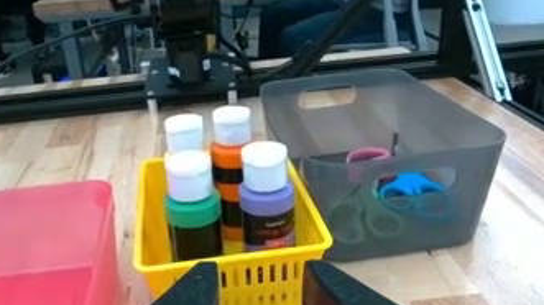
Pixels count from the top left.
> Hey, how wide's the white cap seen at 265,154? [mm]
Around 25 millimeters.
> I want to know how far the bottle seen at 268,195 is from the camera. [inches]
Around 12.4 inches.
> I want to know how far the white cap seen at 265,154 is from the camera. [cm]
Around 31.1 centimeters.
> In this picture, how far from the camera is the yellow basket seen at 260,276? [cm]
Around 31.2 centimeters.
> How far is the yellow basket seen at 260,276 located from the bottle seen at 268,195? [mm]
Around 47 millimeters.
